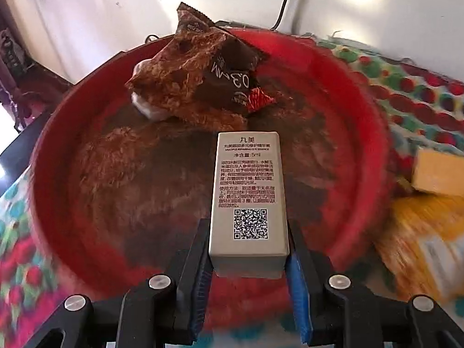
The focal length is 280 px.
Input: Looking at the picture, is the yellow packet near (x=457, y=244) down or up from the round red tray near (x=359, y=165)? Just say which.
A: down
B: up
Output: A: down
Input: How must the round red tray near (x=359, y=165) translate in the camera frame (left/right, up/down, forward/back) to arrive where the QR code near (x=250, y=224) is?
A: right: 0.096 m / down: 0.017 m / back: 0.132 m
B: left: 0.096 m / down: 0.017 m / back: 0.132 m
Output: B: left: 0.096 m / down: 0.017 m / back: 0.132 m
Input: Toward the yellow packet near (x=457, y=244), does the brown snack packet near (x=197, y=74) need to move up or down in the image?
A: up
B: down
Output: B: down
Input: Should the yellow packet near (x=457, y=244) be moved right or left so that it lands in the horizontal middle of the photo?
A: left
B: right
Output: A: left
